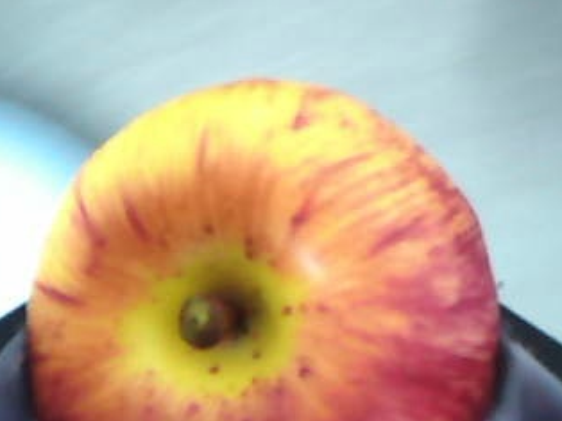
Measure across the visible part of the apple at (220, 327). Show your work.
Real size ≈ 6.4 cm
Edges: (29, 345), (496, 303)
Size in the image = √((496 - 29)² + (345 - 303)²) = 469 px
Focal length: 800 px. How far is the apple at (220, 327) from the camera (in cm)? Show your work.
Distance = focal length × real size / size in the image = 800 × 6.4 / 469 = 10.9 cm
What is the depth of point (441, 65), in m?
0.28
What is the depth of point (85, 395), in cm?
10.7
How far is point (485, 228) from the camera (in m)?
0.28
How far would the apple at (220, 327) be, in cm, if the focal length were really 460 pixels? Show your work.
Distance = focal length × real size / size in the image = 460 × 6.4 / 469 = 6.3 cm
